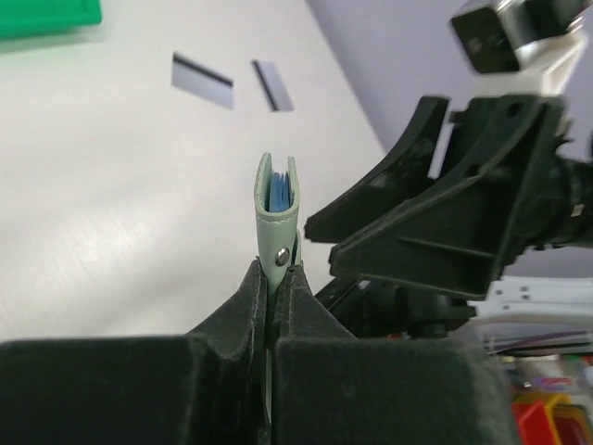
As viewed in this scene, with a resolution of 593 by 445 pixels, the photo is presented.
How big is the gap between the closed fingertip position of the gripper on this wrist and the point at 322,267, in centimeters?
35.8

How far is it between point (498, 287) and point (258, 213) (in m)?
0.404

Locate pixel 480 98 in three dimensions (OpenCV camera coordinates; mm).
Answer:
(102, -72, 202)

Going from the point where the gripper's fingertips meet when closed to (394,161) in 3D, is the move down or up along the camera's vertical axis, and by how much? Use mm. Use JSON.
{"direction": "up", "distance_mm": 59}

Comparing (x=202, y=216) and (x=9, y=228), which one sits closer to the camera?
(x=9, y=228)

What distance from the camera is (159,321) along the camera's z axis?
33.7 cm

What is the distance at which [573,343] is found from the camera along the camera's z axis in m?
0.631

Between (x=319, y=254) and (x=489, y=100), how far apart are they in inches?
13.31

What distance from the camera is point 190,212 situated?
39.4 cm

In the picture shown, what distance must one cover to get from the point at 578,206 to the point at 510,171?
6.8cm

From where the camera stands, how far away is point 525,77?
7.70 inches

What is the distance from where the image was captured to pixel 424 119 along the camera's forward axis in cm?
22.3

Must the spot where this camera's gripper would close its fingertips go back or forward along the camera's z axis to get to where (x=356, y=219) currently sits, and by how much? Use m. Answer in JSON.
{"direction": "forward", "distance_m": 0.079}

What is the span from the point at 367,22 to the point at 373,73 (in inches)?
3.61

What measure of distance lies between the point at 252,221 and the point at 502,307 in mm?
310

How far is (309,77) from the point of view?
62.7 centimetres

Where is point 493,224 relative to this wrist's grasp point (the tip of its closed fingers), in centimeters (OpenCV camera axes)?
(10.2, -2.0, 2.8)

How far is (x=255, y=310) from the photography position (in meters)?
0.095

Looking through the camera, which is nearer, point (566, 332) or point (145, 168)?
point (145, 168)

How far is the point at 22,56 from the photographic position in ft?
1.084

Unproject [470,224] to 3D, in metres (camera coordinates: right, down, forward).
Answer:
(0.086, -0.001, 0.181)

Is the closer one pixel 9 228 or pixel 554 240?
pixel 554 240

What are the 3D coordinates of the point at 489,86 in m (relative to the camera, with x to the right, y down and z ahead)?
(0.115, -0.085, 0.217)

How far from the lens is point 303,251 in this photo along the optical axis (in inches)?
19.21

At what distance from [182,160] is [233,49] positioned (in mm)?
219

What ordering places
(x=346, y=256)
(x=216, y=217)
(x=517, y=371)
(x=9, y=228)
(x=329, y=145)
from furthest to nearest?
1. (x=517, y=371)
2. (x=329, y=145)
3. (x=216, y=217)
4. (x=9, y=228)
5. (x=346, y=256)

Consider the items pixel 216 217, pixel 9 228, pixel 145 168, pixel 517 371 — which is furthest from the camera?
pixel 517 371
